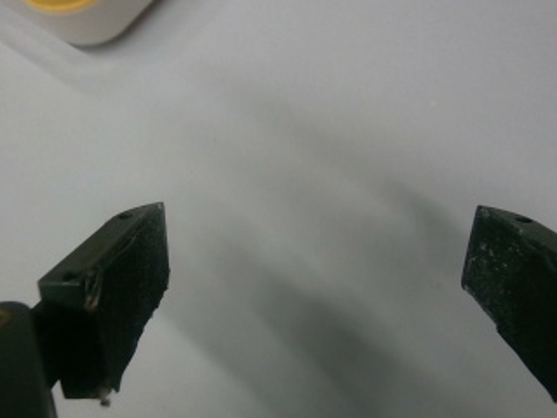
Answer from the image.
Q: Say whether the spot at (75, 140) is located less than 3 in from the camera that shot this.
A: no
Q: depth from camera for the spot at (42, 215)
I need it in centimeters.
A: I'd estimate 15.9 cm.
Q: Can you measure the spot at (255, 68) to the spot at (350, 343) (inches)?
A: About 4.9 in.
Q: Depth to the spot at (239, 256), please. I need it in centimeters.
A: Depth: 14.7 cm.
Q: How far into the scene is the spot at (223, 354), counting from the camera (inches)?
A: 5.3 in or so.
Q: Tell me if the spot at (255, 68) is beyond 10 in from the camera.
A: no
